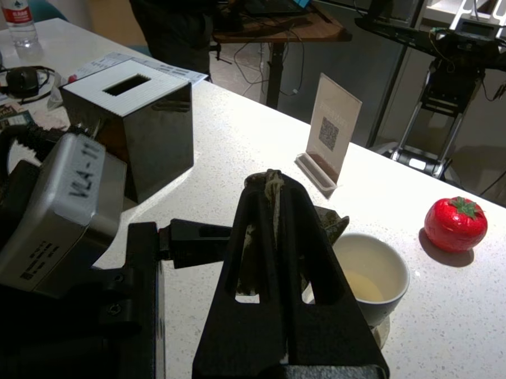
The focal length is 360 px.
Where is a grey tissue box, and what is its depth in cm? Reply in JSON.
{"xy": [130, 123], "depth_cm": 47.8}
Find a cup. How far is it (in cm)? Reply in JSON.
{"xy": [391, 266], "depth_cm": 38.8}
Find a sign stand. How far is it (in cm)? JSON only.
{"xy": [332, 129], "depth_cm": 58.5}
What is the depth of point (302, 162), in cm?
66.7
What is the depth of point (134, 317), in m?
0.159
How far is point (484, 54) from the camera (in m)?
1.140
